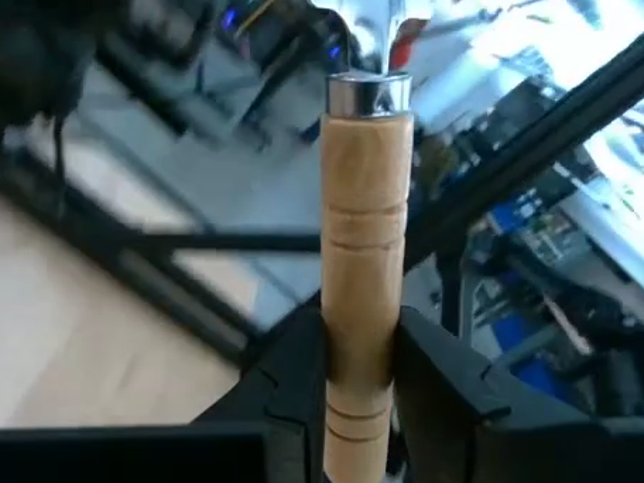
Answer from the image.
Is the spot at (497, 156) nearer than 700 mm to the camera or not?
Yes
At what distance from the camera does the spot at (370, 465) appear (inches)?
4.1 in
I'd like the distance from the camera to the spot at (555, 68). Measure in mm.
4098 mm
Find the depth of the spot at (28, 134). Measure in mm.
461 mm
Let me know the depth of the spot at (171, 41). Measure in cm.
24.7 cm
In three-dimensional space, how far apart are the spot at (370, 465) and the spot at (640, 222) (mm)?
4518 mm
